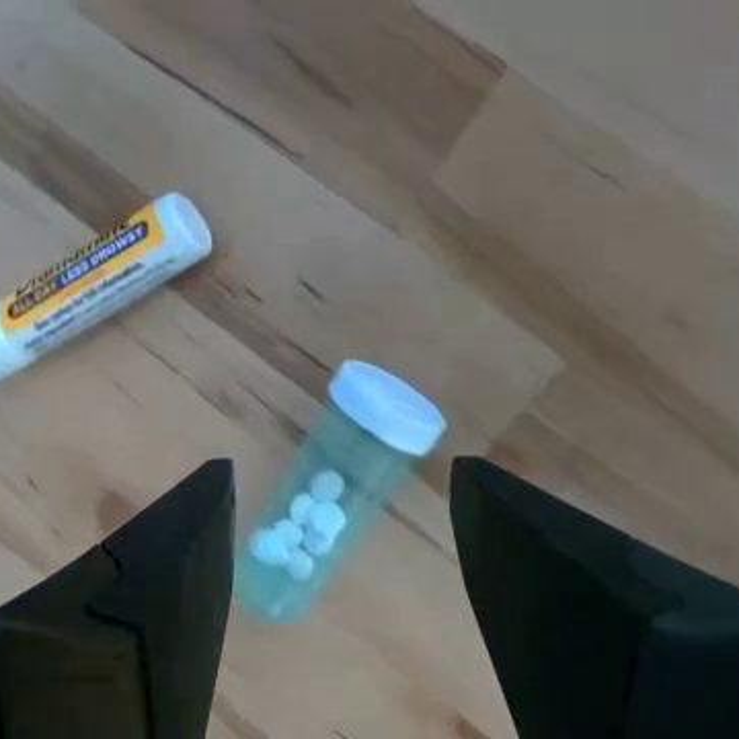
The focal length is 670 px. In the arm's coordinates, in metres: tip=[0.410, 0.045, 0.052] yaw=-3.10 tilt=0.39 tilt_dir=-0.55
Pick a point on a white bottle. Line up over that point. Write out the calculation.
White bottle: pixel (138, 255)
Going straight down, the gripper lands at: (401, 424)
Gap right in the picture ~ -0.061 m
Gap up in the picture ~ 0.039 m
Picture right, in the arm's axes = (cos(yaw), sin(yaw)) = (cos(-3.10), sin(-3.10)) = (-0.999, -0.042)
Picture up, in the arm's axes = (-sin(yaw), cos(yaw)) = (0.042, -0.999)
Move = gap right * picture right + gap up * picture up = -0.061 * (-0.999, -0.042) + 0.039 * (0.042, -0.999) = (0.063, -0.036) m
Target = tip + move = (0.410, 0.045) + (0.063, -0.036) = (0.473, 0.009) m
Length of the move = sqrt(0.063**2 + (-0.036)**2) = 0.073 m
Lined up to begin with (within 0.02 m)? 0.073 >= 0.02, so no
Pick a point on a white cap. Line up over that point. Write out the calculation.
White cap: pixel (374, 397)
Going straight down, the gripper lands at: (401, 424)
Gap right in the picture ~ -0.007 m
Gap up in the picture ~ 0.006 m
Picture right, in the arm's axes = (cos(yaw), sin(yaw)) = (cos(-3.10), sin(-3.10)) = (-0.999, -0.042)
Picture up, in the arm's axes = (-sin(yaw), cos(yaw)) = (0.042, -0.999)
Move = gap right * picture right + gap up * picture up = -0.007 * (-0.999, -0.042) + 0.006 * (0.042, -0.999) = (0.007, -0.006) m
Target = tip + move = (0.410, 0.045) + (0.007, -0.006) = (0.417, 0.039) m
Length of the move = sqrt(0.007**2 + (-0.006)**2) = 0.009 m
Lined up to begin with (within 0.02 m)? 0.009 < 0.02, so yes
